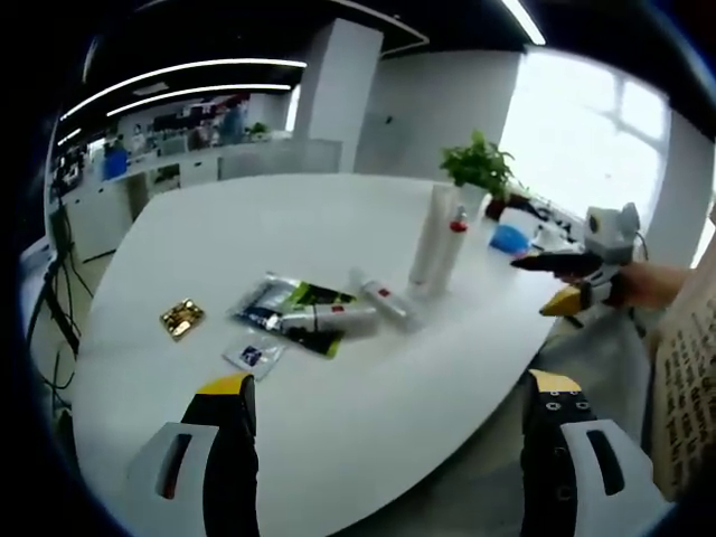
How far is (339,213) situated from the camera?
65.2 cm

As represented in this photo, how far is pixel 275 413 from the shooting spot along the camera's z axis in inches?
7.37

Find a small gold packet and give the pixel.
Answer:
[182, 319]

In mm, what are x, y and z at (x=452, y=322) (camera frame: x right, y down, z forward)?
(111, 74, 356)

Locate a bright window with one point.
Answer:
(592, 135)

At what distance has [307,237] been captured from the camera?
1.618 ft

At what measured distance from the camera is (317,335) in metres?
0.282

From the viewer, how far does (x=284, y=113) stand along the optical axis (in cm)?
439.0

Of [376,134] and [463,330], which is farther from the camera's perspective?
[376,134]

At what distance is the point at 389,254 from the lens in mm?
501

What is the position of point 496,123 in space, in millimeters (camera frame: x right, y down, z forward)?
(1176, -1560, 1862)

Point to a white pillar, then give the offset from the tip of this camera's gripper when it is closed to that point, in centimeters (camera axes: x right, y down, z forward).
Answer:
(336,91), offset (-50.3, -209.6, 188.8)

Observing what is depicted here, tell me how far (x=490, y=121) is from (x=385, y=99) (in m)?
1.602

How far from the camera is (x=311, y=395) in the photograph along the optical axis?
0.215 metres

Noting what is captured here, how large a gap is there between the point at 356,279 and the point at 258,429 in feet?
0.929

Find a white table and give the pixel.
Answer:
(336, 225)

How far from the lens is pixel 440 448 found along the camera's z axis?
0.611 feet

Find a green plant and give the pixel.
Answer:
(479, 166)

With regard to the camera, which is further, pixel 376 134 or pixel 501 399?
pixel 376 134

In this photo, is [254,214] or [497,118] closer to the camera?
[254,214]

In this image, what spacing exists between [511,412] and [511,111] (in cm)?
261.2

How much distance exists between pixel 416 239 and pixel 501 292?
25.0 centimetres
